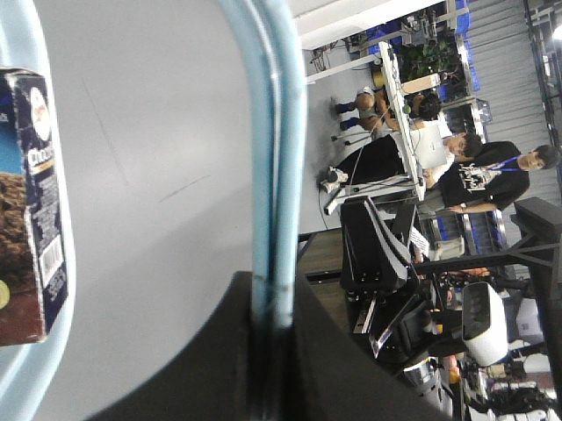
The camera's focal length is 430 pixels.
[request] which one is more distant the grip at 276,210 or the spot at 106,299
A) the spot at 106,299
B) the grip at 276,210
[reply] A
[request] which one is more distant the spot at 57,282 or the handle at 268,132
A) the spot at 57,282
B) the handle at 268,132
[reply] A
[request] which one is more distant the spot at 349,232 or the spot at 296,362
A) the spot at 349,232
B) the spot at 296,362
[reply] A
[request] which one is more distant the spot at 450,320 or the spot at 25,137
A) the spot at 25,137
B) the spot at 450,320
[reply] B
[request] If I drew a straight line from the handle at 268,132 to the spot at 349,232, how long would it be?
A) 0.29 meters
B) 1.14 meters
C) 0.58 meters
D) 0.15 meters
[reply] A
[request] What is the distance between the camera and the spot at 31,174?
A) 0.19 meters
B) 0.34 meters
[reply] A
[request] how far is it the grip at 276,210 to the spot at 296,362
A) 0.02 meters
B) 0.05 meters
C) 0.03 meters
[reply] C
